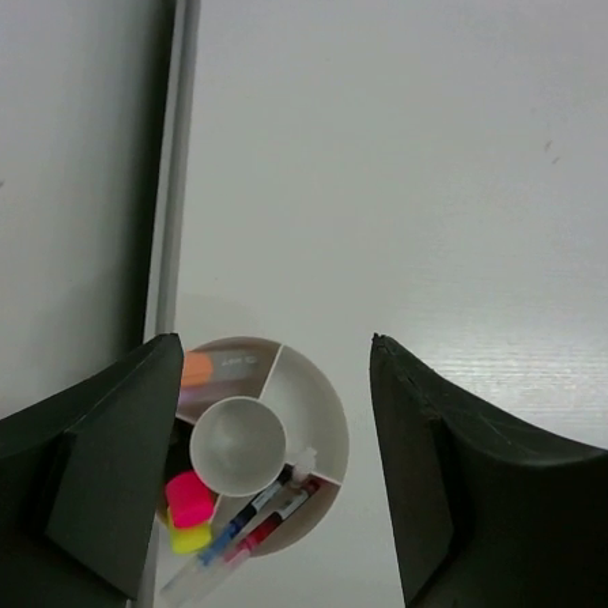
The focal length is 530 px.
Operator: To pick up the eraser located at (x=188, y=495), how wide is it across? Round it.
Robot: 1 in.
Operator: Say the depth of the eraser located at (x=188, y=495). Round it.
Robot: 13 in.
